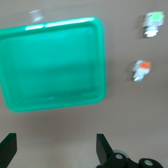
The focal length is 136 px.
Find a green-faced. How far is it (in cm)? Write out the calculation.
Location: (152, 22)
Endpoints: (153, 12), (153, 36)
Apparent span = 36 - 12 = 24 px
True span: about 6.6 cm
Distance from the camera = focal length * true span / apparent span = 136 * 6.6 / 24 = 37.4 cm
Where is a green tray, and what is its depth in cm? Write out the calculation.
Location: (101, 63)
Endpoints: (43, 23), (54, 108)
Apparent span = sqrt((54 - 43)^2 + (108 - 23)^2) = 86 px
True span: about 26.2 cm
Distance from the camera = focal length * true span / apparent span = 136 * 26.2 / 86 = 41.4 cm
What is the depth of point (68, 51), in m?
0.418
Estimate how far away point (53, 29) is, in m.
0.391
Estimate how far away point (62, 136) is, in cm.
53.2
